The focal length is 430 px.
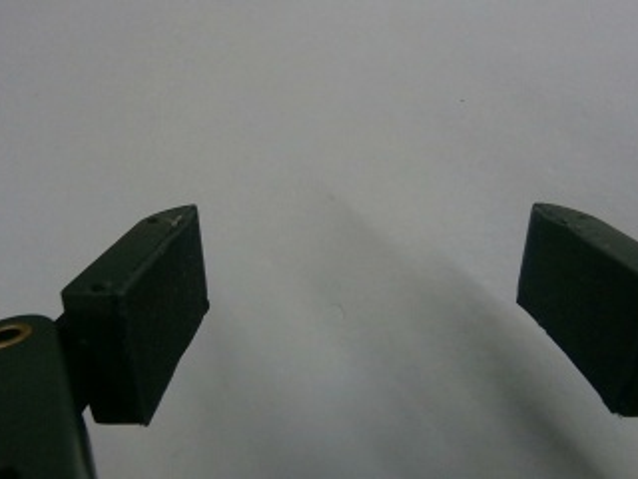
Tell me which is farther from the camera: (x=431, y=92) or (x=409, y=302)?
(x=431, y=92)

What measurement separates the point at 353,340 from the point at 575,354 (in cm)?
6.4

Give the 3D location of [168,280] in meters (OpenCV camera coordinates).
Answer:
(-0.028, 0.008, 0.082)

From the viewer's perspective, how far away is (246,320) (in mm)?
144

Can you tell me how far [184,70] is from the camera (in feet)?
0.673

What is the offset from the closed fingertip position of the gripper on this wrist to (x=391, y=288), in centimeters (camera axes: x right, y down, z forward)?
(1.1, 0.9, 2.3)

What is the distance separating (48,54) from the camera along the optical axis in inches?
9.45

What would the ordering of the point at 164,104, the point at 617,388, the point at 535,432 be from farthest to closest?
the point at 164,104, the point at 535,432, the point at 617,388

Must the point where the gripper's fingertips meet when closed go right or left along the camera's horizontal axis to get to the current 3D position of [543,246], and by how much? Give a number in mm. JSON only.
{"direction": "right", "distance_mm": 35}

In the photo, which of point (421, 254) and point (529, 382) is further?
point (421, 254)

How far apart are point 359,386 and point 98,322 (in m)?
0.081

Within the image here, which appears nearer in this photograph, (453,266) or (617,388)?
(617,388)

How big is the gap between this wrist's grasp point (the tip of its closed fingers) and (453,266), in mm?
36

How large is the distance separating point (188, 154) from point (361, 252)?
8.8 centimetres

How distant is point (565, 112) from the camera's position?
0.144m

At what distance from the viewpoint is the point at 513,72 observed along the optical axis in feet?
0.515

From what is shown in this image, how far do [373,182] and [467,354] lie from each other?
2.58 inches

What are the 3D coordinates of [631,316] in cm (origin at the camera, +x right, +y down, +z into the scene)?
(5.0, 1.2, 6.8)

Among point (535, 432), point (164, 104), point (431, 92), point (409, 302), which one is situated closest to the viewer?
point (535, 432)

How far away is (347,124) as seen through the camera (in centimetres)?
16.7

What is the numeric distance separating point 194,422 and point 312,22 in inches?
6.68

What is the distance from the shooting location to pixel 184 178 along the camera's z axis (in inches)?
6.98

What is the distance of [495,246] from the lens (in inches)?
5.20

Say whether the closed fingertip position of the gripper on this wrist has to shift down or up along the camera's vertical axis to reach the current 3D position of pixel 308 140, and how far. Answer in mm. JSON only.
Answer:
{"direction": "up", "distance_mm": 45}

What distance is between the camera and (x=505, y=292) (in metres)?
0.125

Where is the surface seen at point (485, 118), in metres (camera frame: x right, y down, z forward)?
(0.059, -0.043, 0.152)

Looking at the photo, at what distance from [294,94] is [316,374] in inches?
4.44
